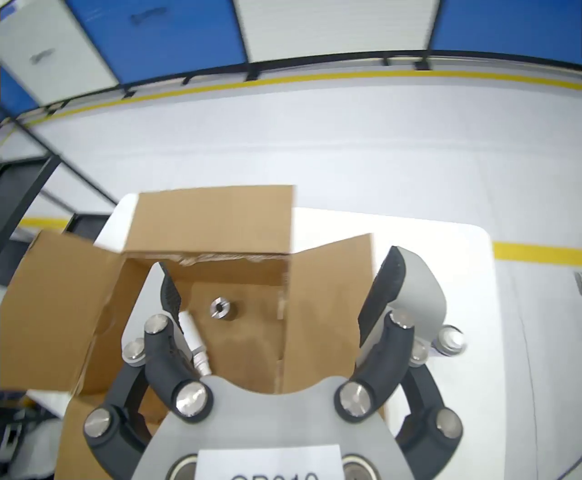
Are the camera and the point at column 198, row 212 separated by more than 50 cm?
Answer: no
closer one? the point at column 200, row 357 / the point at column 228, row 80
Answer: point at column 200, row 357
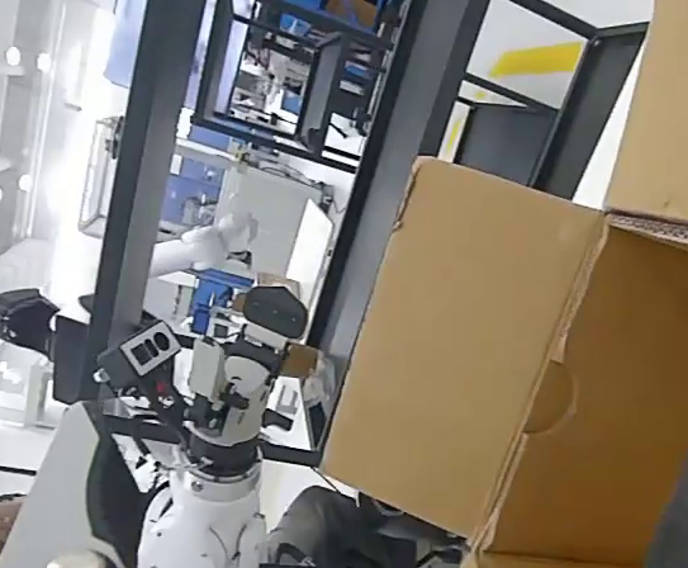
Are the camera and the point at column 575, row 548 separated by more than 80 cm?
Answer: no
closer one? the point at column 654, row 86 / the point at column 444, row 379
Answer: point at column 654, row 86
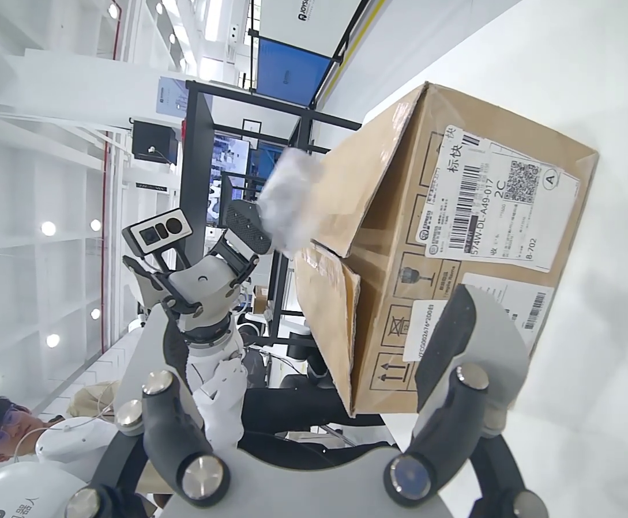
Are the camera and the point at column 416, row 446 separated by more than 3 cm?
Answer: yes
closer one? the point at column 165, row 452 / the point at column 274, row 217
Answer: point at column 165, row 452
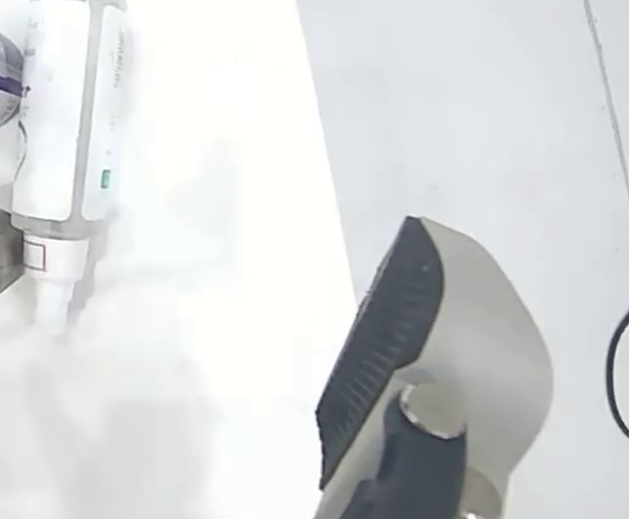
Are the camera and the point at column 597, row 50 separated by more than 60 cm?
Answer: yes
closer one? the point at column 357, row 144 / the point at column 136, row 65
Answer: point at column 136, row 65
